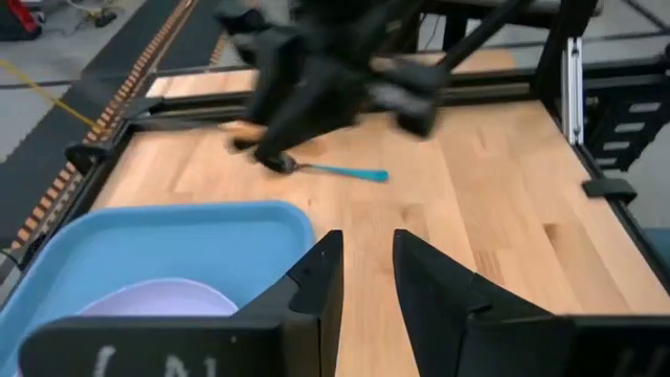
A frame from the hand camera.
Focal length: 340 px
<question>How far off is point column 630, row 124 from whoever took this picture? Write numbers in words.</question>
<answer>five hundred eighty-seven millimetres</answer>
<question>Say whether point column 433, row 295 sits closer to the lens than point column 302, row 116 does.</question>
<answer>yep</answer>
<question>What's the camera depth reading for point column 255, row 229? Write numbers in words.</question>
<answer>four hundred fifty millimetres</answer>
